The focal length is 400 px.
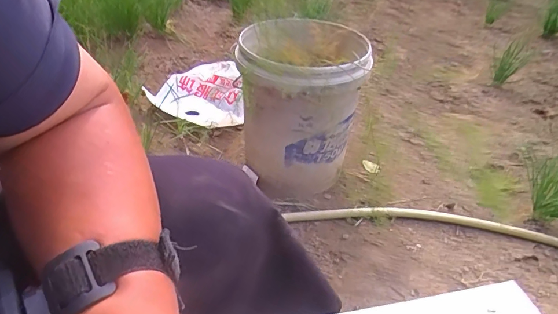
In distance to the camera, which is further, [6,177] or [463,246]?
[463,246]

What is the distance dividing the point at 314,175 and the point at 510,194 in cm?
52.2

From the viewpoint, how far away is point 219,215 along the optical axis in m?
0.316

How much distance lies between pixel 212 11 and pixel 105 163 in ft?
6.550

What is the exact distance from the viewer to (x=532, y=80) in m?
1.513

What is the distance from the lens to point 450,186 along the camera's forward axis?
1064 mm

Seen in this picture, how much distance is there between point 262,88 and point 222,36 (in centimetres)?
110.0

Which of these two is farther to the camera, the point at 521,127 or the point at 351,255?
the point at 521,127

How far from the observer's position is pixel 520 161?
1128 mm

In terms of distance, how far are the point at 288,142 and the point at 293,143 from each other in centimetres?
1.0

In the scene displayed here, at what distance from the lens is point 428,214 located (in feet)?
3.141

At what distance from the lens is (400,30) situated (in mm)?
1969

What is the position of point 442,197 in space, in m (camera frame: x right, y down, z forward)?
(0.423, 0.104, 1.028)

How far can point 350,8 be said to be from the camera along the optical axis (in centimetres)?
215.3

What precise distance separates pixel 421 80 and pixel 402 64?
0.126 m

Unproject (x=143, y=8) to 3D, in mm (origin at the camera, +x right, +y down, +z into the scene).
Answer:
(-620, -681, 1826)

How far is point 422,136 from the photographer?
1202mm

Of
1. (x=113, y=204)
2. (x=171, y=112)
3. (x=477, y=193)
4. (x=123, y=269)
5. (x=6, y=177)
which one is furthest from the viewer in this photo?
(x=171, y=112)

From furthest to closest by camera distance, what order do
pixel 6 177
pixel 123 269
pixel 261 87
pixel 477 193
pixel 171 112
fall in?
pixel 171 112 > pixel 477 193 > pixel 261 87 > pixel 6 177 > pixel 123 269

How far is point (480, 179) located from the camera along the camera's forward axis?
1.086 m

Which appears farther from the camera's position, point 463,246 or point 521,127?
point 521,127

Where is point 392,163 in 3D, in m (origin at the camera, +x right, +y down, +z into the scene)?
(0.318, 0.019, 1.113)

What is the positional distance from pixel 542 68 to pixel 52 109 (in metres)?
1.808
